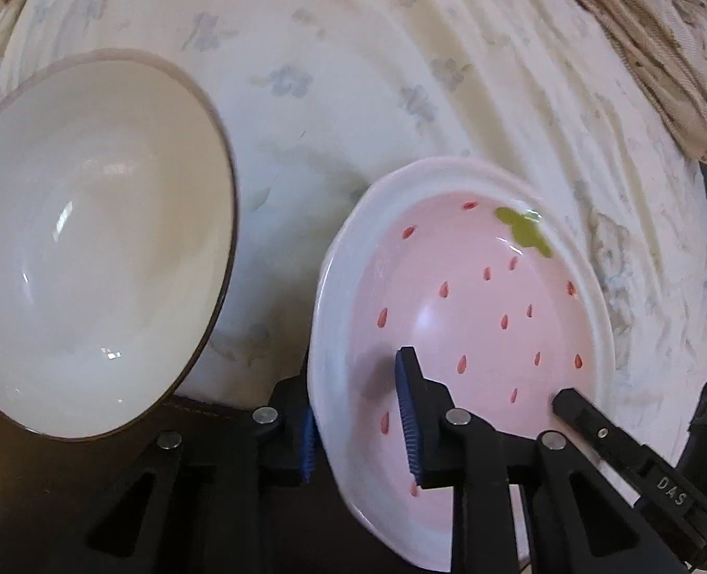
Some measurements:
camera to the spot at (420, 140) distance pls
Report lengths in cm.
The spot at (420, 140) sits about 15.0 cm away.
How far off is the spot at (175, 286) from whoever took this picture, in cm?
Looks like 10.9 cm.
How far away from the viewer does the spot at (531, 353) sit, in cm?
16.2 cm or so.
Measure how far the spot at (177, 364) and the spot at (175, 286) are from each other. Report lengths in cm.
I get 5.4 cm.
What's the range from the camera to the spot at (177, 364), in cm?
Depth: 6.6 cm.
From the camera's point of view, which is nearer: the spot at (464, 269) or the spot at (175, 245)?
The spot at (175, 245) is nearer the lens.
